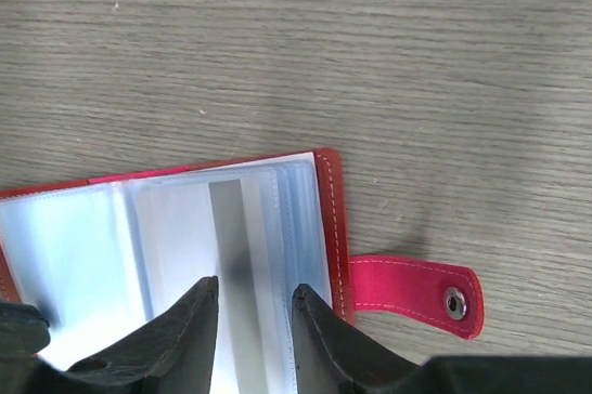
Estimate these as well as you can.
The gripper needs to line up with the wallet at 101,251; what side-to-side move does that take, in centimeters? About 6.3 centimeters to the left, I think.
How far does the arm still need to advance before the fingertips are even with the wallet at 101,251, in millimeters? Still 27 millimeters.
